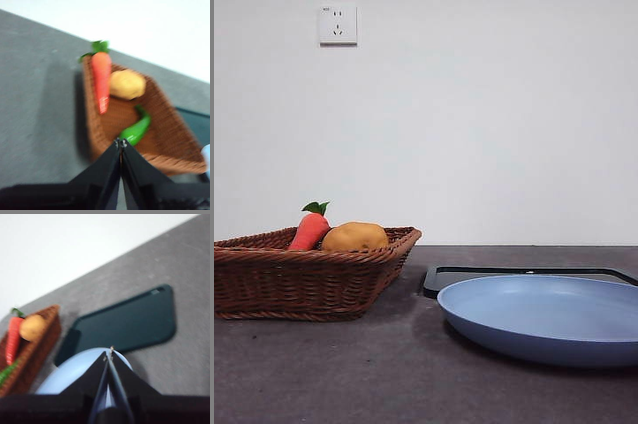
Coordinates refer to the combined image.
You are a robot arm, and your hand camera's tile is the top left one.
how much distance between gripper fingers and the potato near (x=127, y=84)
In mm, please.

Around 300 mm, I'd say.

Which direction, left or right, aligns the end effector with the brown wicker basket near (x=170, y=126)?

The brown wicker basket near (x=170, y=126)? right.

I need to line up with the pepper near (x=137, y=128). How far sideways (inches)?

It's 1.1 in to the right.

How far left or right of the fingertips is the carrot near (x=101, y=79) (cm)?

3.8 cm to the left, more or less.

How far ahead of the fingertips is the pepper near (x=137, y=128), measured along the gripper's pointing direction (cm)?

Close to 18.0 cm.

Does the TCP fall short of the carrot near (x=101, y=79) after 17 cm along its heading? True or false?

True.

